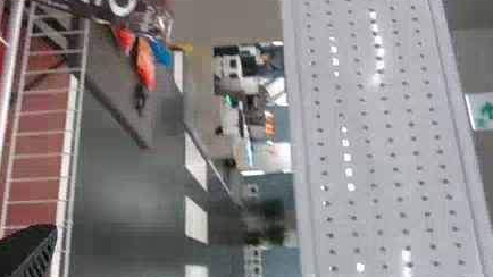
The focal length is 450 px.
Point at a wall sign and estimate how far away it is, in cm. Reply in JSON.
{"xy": [491, 112], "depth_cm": 235.3}
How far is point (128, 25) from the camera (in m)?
0.543
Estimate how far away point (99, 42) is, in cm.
136.9
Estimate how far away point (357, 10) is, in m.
0.532
